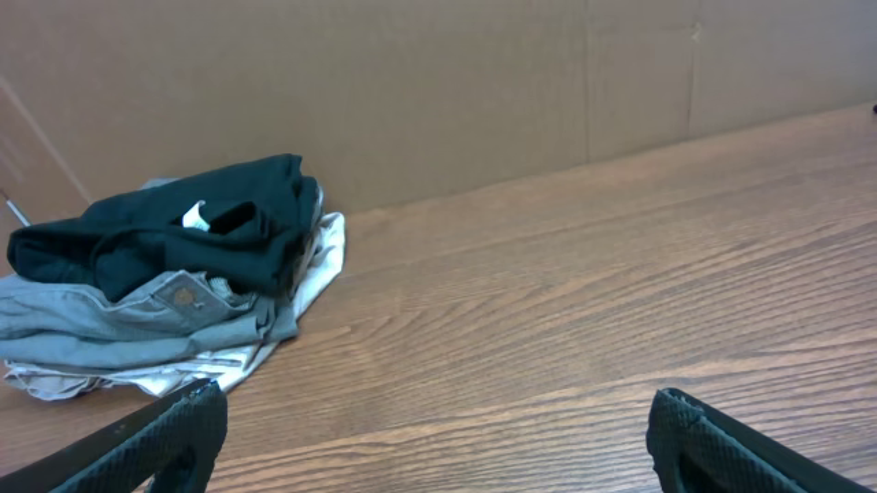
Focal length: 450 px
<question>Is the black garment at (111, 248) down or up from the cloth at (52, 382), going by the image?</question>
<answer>Up</answer>
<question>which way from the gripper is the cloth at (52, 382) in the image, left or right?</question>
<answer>Left</answer>
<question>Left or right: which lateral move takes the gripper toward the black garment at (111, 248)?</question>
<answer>Left</answer>
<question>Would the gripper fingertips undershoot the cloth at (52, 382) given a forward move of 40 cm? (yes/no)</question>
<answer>No</answer>
